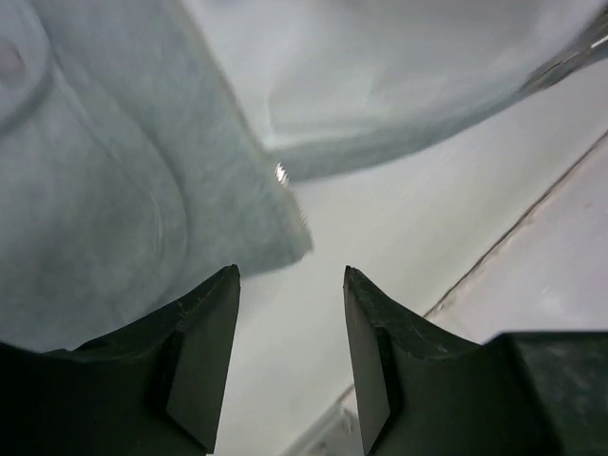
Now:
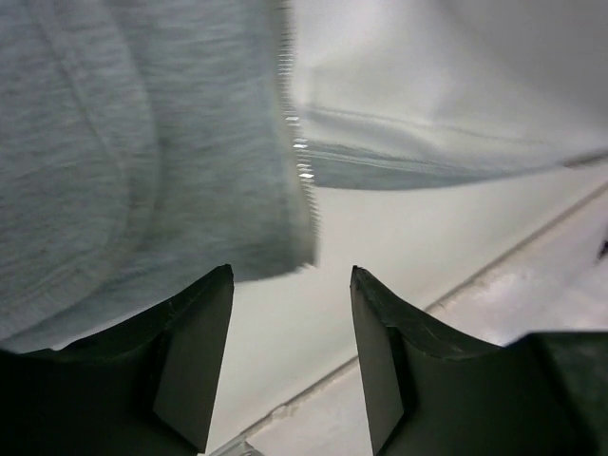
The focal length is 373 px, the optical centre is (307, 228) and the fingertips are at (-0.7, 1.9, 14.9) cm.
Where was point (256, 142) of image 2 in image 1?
[237, 162]
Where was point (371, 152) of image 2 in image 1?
[331, 141]
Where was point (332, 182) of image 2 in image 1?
[312, 173]
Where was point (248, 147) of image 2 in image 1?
[235, 170]
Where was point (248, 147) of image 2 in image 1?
[235, 170]
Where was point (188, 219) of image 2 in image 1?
[214, 231]
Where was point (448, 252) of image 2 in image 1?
[470, 203]
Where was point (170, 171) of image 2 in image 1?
[192, 198]
